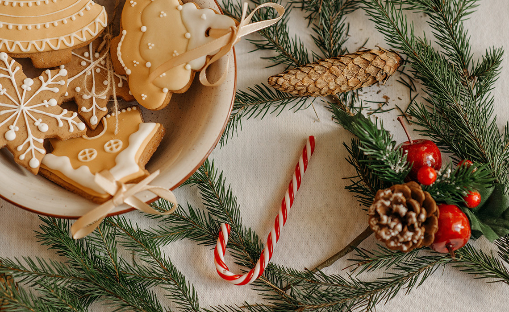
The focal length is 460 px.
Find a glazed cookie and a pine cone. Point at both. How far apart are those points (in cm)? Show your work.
Glazed cookie: pixel (104, 154), depth ≈ 33.3 cm
Pine cone: pixel (338, 73), depth ≈ 36.9 cm
Gap in the image plane ≈ 18.9 cm
Depth gap = 36.9 − 33.3 = 3.6 cm
Distance = √(gap in the image plane² + depth gap²) = √(18.9² + 3.6²) = 19.2 cm
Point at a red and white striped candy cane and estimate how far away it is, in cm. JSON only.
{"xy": [273, 233], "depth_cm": 37.9}
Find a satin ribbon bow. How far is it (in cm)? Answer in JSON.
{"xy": [119, 199], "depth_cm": 30.3}
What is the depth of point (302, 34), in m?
0.41
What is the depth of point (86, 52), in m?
0.35
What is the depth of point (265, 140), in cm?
39.9
